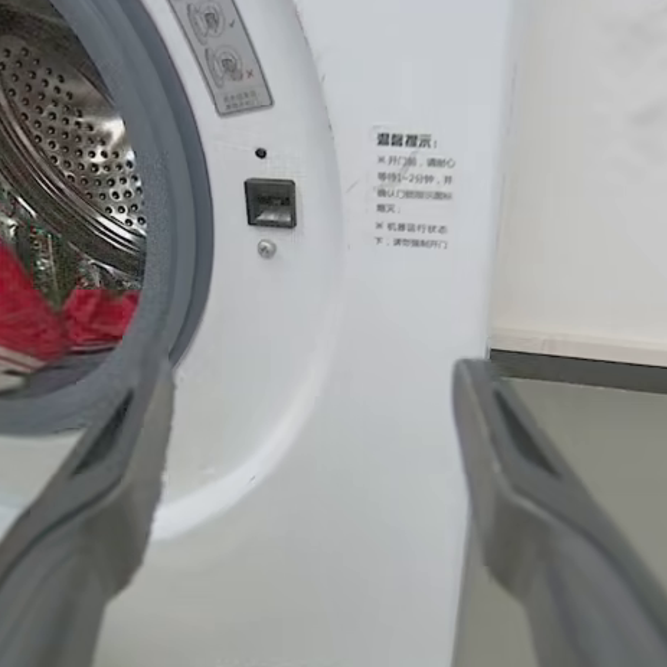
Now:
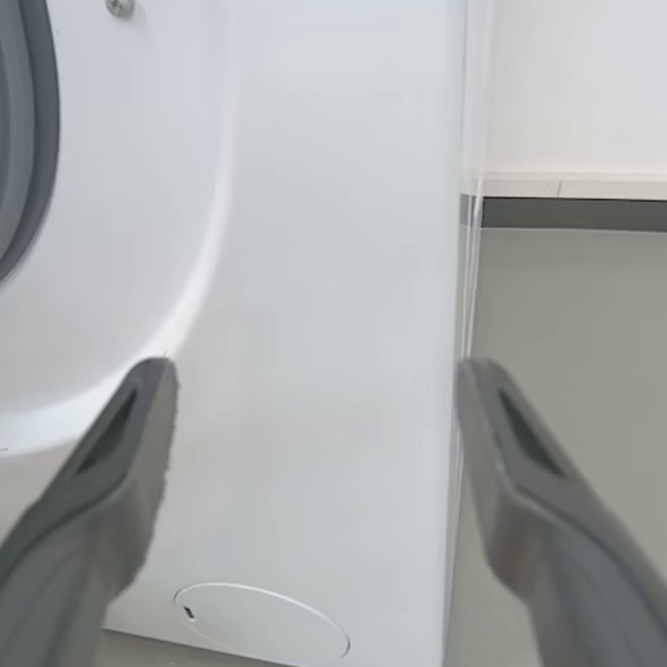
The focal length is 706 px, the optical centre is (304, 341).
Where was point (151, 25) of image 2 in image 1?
[285, 262]
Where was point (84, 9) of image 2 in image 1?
[241, 249]
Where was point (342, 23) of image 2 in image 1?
[416, 286]
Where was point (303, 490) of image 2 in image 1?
[342, 595]
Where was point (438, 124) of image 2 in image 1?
[472, 348]
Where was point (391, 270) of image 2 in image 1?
[431, 435]
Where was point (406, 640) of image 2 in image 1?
out of view
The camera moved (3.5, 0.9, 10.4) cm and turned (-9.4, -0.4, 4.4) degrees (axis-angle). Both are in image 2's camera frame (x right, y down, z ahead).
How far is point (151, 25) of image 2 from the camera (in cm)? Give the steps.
In image 1: (285, 262)
Lens distortion: small
Corrected for the turn = (285, 262) rotated by (9.4, 0.4, -4.4) degrees = (279, 143)
Shift in x = 279 − 151 = 128 px
Pixels from centre = 279 − 304 = -25 px
Depth = (focal length × move right − pixels from centre × move ahead) / shift = (706 × 3.5 − (-25) × 10.4) / 128 = (2471 − (-260)) / 128 = 2731 / 128 = 21.3 cm
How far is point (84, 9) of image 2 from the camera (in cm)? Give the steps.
In image 1: (241, 249)
Lens distortion: small
Corrected for the turn = (241, 249) rotated by (9.4, 0.4, -4.4) degrees = (232, 133)
Shift in x = 232 − 84 = 148 px
Pixels from centre = 232 − 304 = -72 px
Depth = (focal length × move right − pixels from centre × move ahead) / shift = (706 × 3.5 − (-72) × 10.4) / 148 = (2471 − (-748.8)) / 148 = 3219.8 / 148 = 21.8 cm
